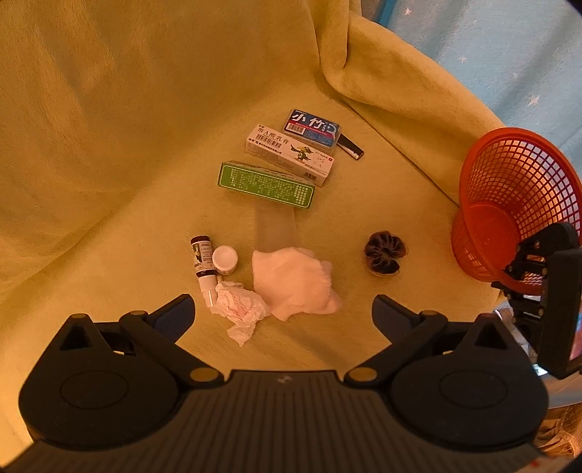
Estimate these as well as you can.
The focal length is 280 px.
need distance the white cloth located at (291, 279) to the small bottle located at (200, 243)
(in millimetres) They're about 109 mm apart.
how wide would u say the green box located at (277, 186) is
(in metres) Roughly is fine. Maybe 0.03 m.
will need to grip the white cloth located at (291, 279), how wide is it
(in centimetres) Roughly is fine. Maybe 8 cm.
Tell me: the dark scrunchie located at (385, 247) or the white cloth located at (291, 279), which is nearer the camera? the white cloth
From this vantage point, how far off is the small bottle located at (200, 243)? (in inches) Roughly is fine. I'd estimate 12 in.
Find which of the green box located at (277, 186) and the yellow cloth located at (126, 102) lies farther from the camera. The green box is the farther one.
